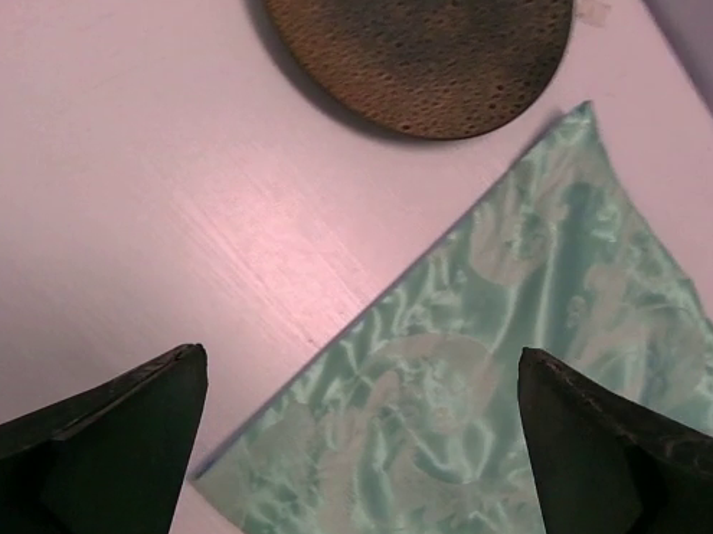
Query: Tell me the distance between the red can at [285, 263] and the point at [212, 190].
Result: I can't tell, because I don't see any red can.
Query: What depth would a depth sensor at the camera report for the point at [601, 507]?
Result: 89 mm
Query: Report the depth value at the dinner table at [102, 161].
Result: 350 mm
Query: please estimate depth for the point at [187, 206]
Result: 363 mm
